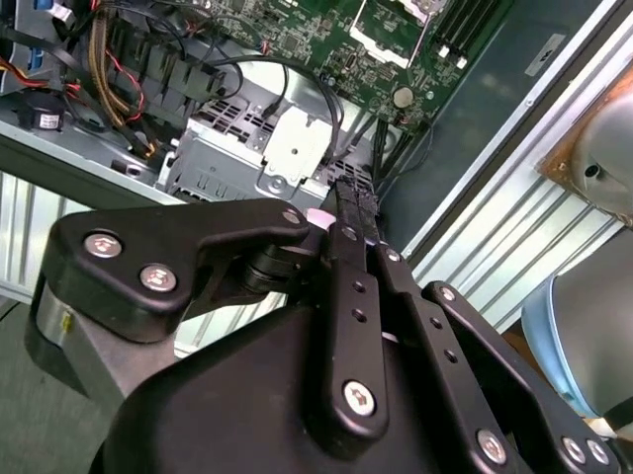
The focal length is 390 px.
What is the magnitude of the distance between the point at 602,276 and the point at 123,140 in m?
0.42

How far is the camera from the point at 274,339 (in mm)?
75

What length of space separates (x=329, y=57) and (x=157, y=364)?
0.37m

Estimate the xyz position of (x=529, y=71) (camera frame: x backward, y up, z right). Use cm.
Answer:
(-28.0, 11.8, 15.5)

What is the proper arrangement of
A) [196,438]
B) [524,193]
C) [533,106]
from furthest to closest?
[524,193], [533,106], [196,438]

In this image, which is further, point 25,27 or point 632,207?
point 632,207

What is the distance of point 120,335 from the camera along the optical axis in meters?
0.07

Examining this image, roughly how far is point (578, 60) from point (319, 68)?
0.22m

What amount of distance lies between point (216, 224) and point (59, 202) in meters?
0.53

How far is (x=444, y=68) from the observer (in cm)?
38.3

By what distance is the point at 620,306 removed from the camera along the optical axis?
1.001ft

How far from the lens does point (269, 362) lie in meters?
0.07

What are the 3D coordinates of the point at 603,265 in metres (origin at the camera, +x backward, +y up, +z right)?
(-0.335, -0.026, 0.249)

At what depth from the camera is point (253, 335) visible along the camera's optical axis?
7.4 centimetres

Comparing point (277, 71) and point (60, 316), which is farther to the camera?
point (277, 71)

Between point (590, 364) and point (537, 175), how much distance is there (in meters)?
0.24

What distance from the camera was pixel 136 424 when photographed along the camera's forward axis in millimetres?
51

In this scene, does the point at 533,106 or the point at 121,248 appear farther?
the point at 533,106

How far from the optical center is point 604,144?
396mm

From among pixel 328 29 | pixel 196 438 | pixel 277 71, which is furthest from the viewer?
pixel 277 71

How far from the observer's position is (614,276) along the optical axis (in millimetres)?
319

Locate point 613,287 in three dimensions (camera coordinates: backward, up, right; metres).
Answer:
(-0.316, -0.043, 0.243)

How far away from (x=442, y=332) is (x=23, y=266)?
67.1 centimetres
